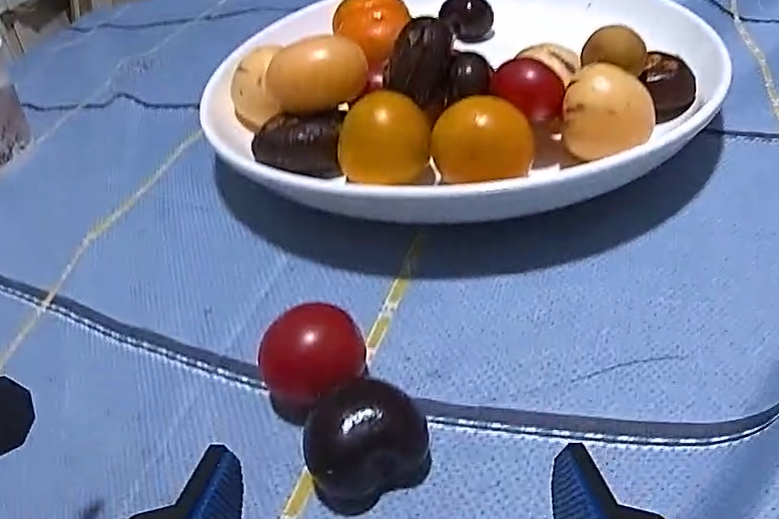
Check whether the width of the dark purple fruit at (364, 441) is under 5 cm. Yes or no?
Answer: Yes
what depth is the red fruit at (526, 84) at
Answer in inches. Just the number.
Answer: 8.7
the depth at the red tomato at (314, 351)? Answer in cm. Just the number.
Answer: 17.2
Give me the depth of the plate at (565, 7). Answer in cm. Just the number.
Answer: 33.9
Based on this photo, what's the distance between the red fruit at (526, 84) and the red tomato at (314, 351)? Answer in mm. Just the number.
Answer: 129
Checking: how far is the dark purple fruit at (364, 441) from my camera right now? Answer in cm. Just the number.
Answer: 15.1
